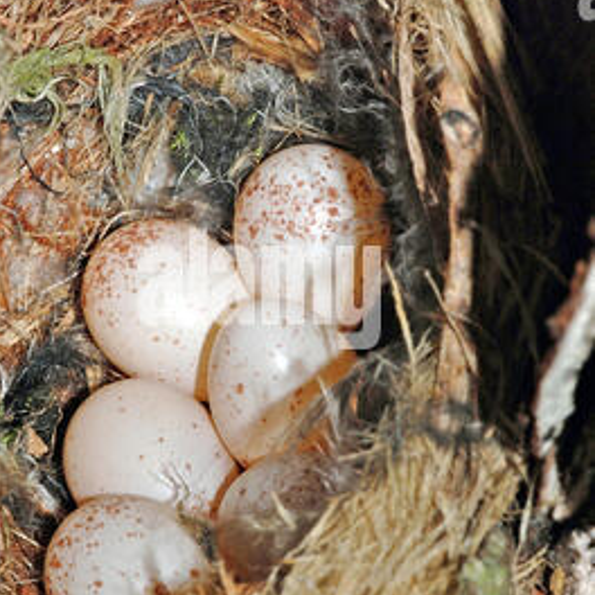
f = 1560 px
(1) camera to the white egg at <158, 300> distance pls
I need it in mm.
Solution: 127
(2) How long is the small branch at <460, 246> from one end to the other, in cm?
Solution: 2.2
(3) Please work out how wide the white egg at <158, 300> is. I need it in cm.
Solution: 1.3
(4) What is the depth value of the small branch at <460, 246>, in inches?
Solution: 4.2
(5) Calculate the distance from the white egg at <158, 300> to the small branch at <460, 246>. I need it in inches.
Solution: 1.2
